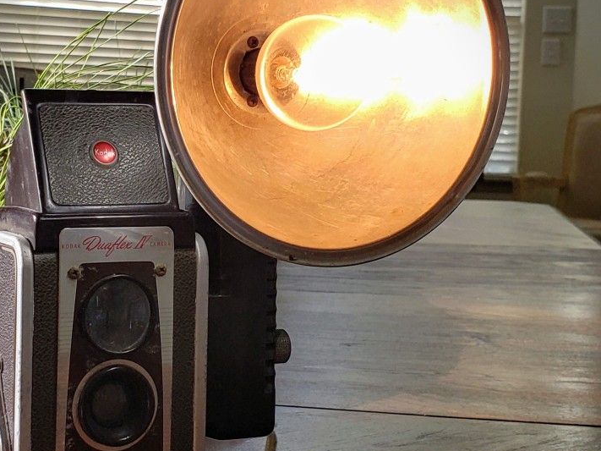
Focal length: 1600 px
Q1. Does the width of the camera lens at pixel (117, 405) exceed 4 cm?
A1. No

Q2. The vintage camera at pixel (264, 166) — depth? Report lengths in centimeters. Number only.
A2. 50

